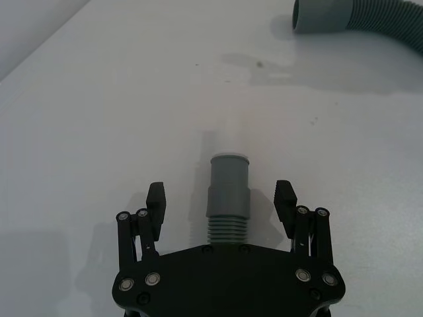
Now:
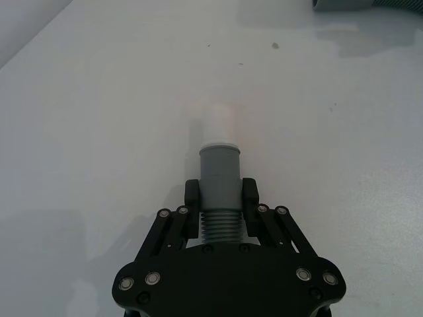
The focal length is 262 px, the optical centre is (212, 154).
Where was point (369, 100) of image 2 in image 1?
[347, 114]
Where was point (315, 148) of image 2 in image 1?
[299, 160]
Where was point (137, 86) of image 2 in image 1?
[129, 102]
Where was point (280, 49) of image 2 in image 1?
[264, 68]
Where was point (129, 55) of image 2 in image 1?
[122, 73]
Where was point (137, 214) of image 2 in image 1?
hidden
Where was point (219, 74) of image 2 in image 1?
[207, 91]
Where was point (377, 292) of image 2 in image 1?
[359, 294]
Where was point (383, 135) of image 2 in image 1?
[360, 146]
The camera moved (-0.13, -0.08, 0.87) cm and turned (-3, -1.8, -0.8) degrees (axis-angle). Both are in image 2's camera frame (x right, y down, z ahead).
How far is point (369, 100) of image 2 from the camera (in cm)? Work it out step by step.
In image 1: (347, 114)
Lens distortion: small
Corrected for the turn = (347, 114) rotated by (3, 1.8, 0.8) degrees = (360, 101)
Disparity in x = 360 − 369 = -9 px, too small to triangulate
Estimated depth ≈ 16.8 cm
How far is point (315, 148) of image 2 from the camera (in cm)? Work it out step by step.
In image 1: (299, 160)
Lens distortion: small
Corrected for the turn = (299, 160) rotated by (3, 1.8, 0.8) degrees = (308, 148)
Disparity in x = 308 − 315 = -7 px, too small to triangulate
Estimated depth ≈ 16.5 cm
